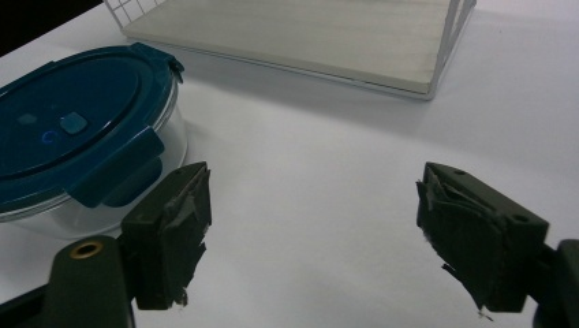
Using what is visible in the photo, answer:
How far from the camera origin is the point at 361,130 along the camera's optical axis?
22.0 centimetres

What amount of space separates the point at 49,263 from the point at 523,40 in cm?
40.1

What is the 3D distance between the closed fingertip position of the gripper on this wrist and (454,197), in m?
0.05

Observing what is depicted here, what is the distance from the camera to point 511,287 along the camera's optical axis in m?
0.07

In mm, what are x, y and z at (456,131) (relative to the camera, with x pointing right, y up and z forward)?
(117, 23, 204)

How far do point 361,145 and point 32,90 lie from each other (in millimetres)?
233

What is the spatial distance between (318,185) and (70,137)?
148 millimetres

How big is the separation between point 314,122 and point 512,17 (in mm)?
218

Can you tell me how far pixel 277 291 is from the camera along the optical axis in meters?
0.16

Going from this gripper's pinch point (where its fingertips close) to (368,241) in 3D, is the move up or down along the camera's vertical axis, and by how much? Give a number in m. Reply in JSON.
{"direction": "down", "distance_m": 0.035}

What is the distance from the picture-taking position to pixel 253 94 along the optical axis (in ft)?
0.89

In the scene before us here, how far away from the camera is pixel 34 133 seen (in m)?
0.17

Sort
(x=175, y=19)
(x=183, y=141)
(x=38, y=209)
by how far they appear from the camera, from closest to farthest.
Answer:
(x=38, y=209)
(x=183, y=141)
(x=175, y=19)

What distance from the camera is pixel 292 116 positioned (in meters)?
0.24

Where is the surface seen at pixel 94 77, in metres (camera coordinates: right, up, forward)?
(-0.132, 0.060, 0.201)

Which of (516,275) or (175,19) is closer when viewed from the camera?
(516,275)

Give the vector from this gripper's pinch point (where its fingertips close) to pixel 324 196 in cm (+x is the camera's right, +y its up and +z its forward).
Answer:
(1.4, -1.2, 7.8)

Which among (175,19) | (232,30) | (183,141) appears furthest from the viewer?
(175,19)

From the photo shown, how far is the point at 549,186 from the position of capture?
16.8 cm

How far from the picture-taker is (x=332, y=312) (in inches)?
5.78

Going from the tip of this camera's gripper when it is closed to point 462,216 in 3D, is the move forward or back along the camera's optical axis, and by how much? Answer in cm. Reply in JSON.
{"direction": "back", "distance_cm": 3.5}

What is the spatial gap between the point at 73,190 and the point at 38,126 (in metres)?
0.07

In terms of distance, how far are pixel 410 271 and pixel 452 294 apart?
21 mm

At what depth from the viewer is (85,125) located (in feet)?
0.55

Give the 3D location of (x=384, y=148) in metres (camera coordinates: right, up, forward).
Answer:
(0.067, 0.011, 0.206)

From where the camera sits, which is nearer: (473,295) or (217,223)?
(473,295)
